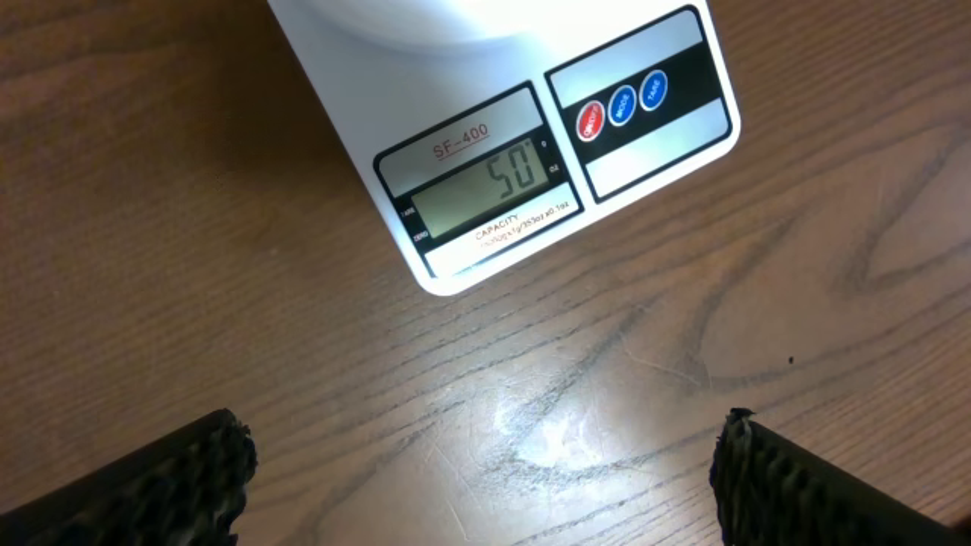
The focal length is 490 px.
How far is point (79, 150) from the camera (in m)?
0.186
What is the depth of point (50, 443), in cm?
19.6
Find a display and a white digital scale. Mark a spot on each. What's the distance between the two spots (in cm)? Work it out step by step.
Display: at (507, 175), depth ≈ 19.1 cm
White digital scale: at (524, 111), depth ≈ 18.7 cm
Gap in the image plane ≈ 2.4 cm
Depth gap = 19.1 - 18.7 = 0.4 cm
Total distance = √(gap in the image plane² + depth gap²) = √(2.4² + 0.4²) = 2.4 cm
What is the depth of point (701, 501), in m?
0.242
